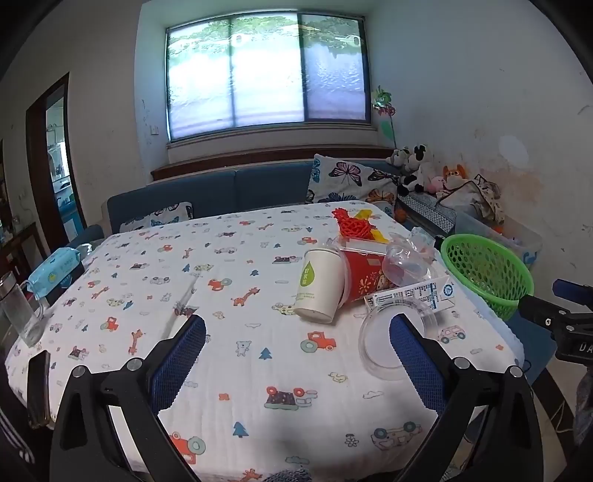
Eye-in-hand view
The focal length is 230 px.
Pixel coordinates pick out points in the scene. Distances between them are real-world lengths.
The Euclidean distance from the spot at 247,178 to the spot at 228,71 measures 132 centimeters.
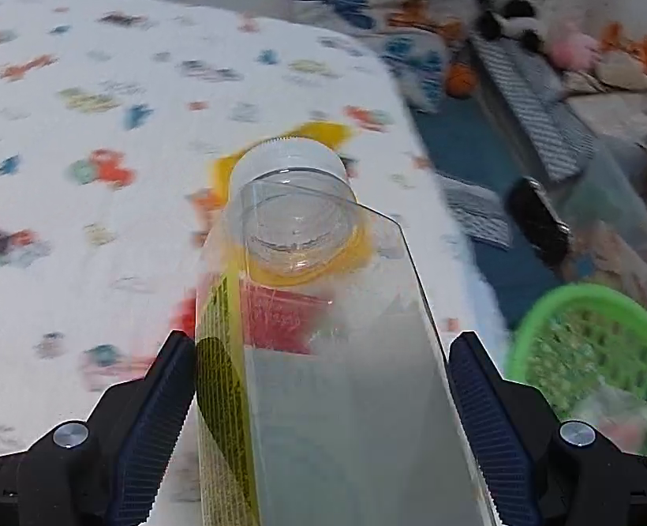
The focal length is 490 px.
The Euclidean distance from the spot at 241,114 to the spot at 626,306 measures 39 centimeters.
